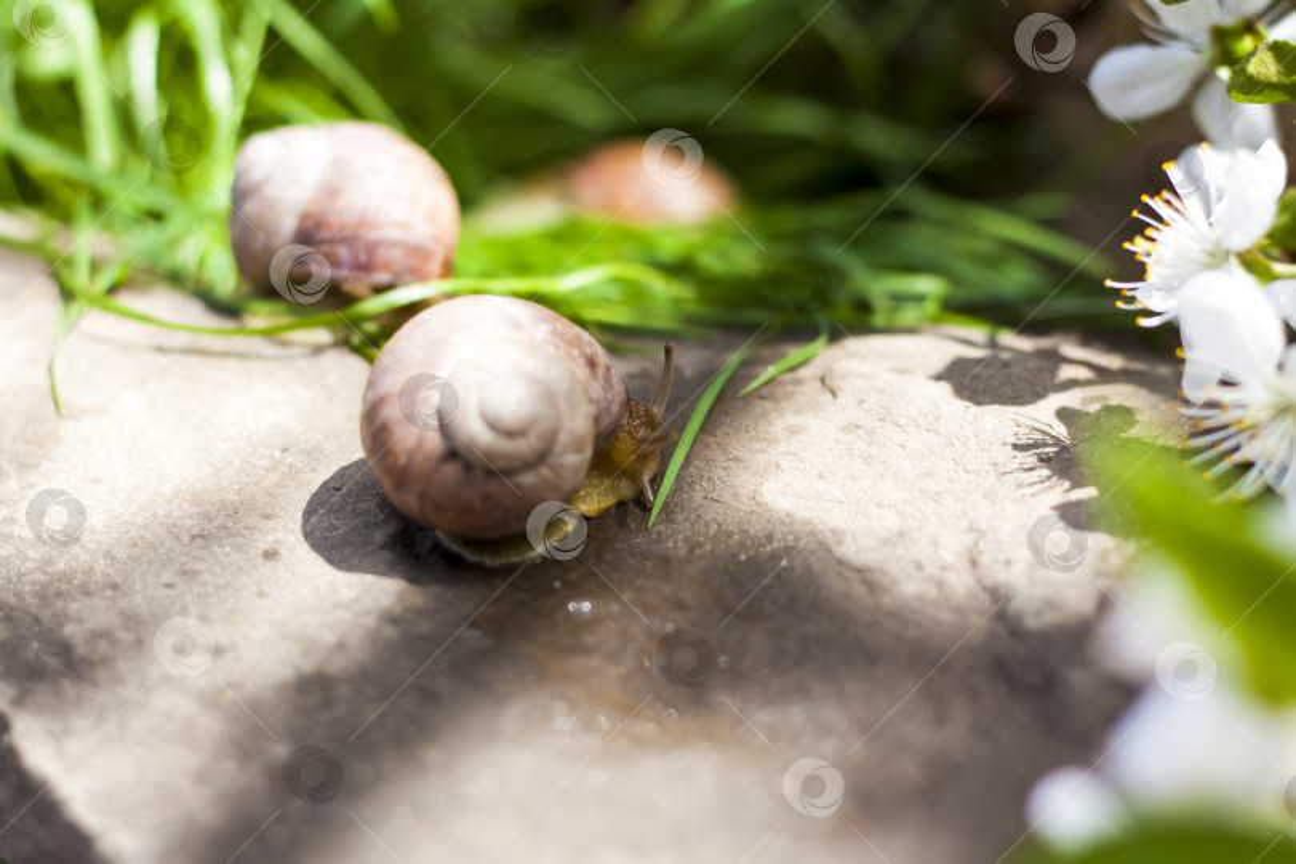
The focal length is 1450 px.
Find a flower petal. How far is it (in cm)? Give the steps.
Position in the image: (1228, 332)
Edges: (1207, 397), (1231, 271)
Size in pixels = sqrt((1231 - 1207)^2 + (397 - 271)^2) = 128 px
Physical size ≈ 1.5 cm
Depth = focal length * physical size / size in pixels = 1450 * 1.5 / 128 = 17.0 cm
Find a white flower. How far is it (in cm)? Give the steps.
Position in the image: (1204, 221)
Edges: (1127, 308), (1274, 141)
Size in pixels = sqrt((1274 - 1127)^2 + (308 - 141)^2) = 222 px
Physical size ≈ 3.0 cm
Depth = focal length * physical size / size in pixels = 1450 * 3.0 / 222 = 19.6 cm
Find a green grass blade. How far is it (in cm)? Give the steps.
Position in the image: (698, 424)
Edges: (648, 527), (762, 328)
Size in pixels = sqrt((762 - 648)^2 + (527 - 328)^2) = 229 px
Physical size ≈ 3.4 cm
Depth = focal length * physical size / size in pixels = 1450 * 3.4 / 229 = 21.5 cm
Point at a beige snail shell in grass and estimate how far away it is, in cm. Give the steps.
Position in the image: (504, 423)
Edges: (364, 407), (671, 439)
Size in pixels = sqrt((671 - 364)^2 + (439 - 407)^2) = 309 px
Physical size ≈ 3.9 cm
Depth = focal length * physical size / size in pixels = 1450 * 3.9 / 309 = 18.3 cm
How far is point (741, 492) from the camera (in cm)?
20.0
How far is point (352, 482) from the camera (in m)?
0.207
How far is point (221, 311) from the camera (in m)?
0.262
